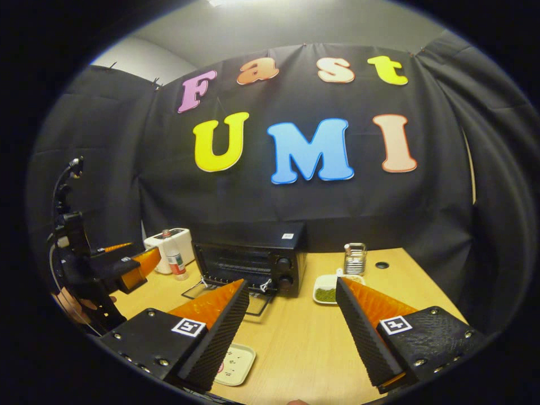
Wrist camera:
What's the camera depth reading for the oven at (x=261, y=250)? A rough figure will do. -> approximately 45 centimetres
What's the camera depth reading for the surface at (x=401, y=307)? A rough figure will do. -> approximately 7 centimetres
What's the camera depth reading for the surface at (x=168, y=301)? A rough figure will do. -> approximately 43 centimetres
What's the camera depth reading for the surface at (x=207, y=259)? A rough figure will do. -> approximately 52 centimetres
